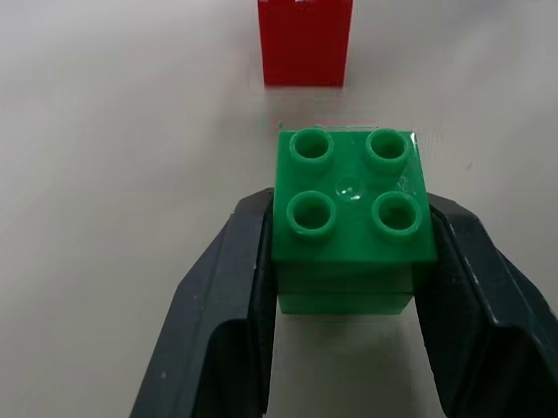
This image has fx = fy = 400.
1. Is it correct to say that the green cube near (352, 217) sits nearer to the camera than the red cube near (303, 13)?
yes
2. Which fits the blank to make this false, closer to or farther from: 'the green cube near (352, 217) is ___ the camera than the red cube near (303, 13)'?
farther from
